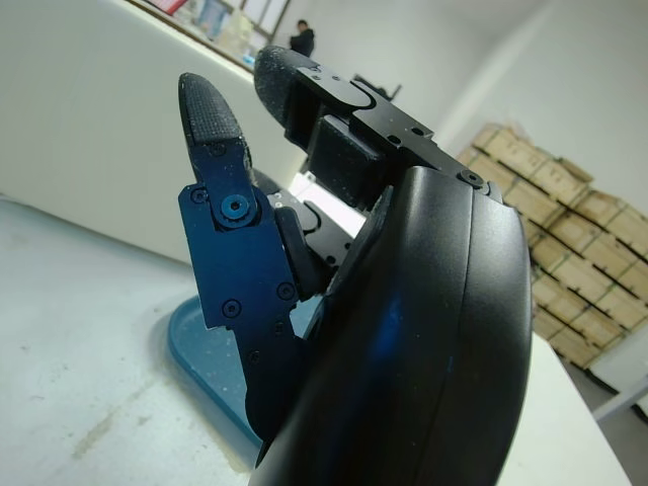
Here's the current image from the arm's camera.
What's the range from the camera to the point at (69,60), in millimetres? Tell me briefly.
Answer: 196 mm, roughly.
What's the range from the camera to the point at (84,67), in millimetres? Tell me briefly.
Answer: 201 mm, roughly.
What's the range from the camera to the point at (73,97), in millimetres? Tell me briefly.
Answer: 210 mm, roughly.
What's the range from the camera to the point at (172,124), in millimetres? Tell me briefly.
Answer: 230 mm, roughly.
